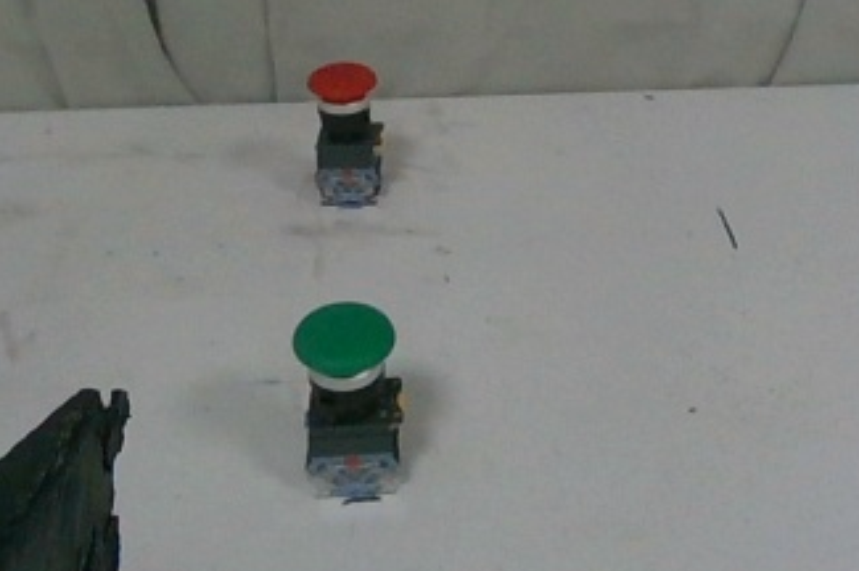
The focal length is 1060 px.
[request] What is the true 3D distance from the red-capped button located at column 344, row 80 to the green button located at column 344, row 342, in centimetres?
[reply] approx. 21.7 centimetres
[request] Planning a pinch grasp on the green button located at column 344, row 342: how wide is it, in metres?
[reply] approx. 0.037 metres
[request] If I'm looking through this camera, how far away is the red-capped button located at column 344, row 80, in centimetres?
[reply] approx. 58.1 centimetres
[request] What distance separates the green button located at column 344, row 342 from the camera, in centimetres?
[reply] approx. 39.4 centimetres
